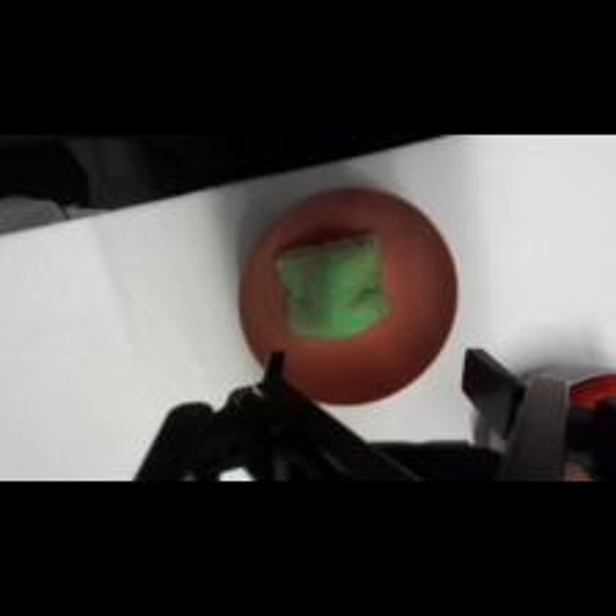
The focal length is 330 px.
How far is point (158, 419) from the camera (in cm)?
32.8
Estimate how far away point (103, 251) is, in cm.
29.1
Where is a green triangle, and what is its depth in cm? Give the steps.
Position in the image: (331, 287)
Opposite edges: (324, 242), (342, 337)
Apparent size = sqrt((342 - 324)^2 + (337 - 242)^2) = 97 px
True size: about 8.3 cm
Depth = focal length * true size / apparent size = 330 * 8.3 / 97 = 28.2 cm
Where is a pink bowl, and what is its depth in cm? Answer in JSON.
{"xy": [413, 350], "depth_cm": 29.3}
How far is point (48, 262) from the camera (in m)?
0.29
